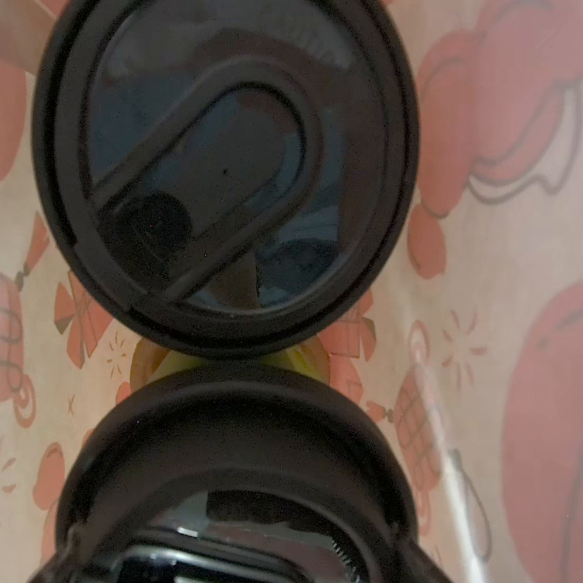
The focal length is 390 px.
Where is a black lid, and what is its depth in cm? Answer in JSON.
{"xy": [224, 112], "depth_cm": 7.7}
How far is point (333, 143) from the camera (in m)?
0.079
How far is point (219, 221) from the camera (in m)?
0.083
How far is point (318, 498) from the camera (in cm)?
7.3
